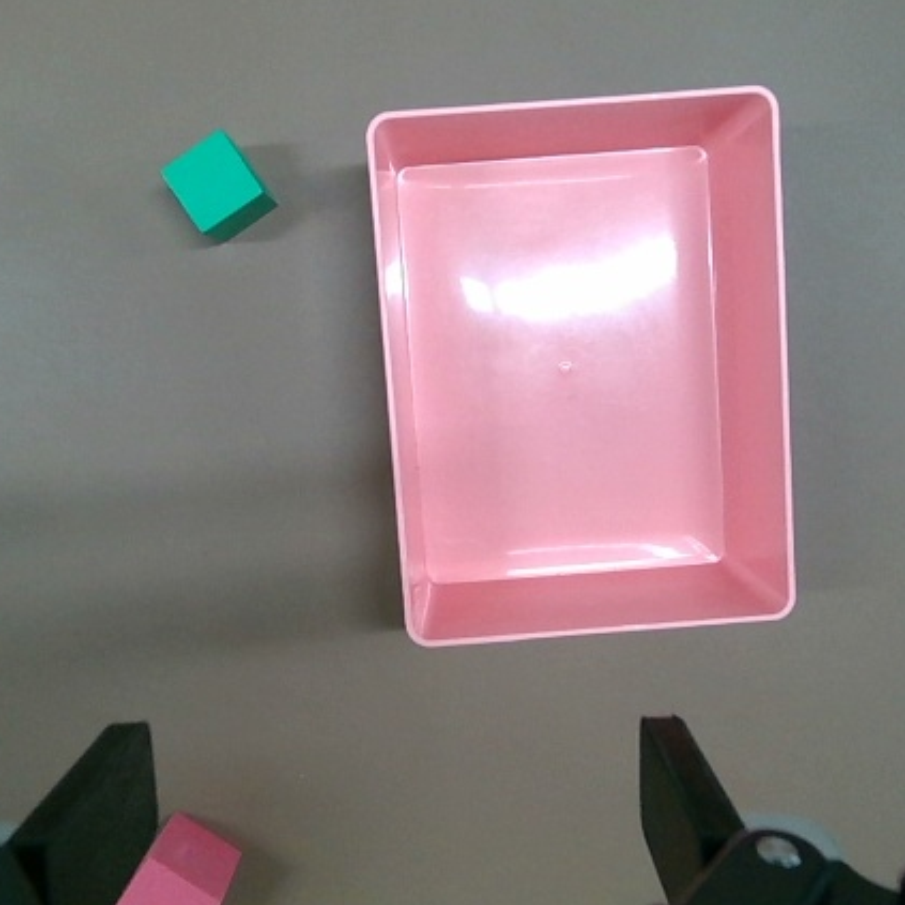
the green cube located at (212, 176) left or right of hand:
Left.
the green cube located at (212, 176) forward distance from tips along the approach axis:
38.8 cm.
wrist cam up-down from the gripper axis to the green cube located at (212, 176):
Up by 17.9 cm.
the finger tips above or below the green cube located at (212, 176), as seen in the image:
Below.
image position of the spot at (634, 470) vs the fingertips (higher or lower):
Higher.
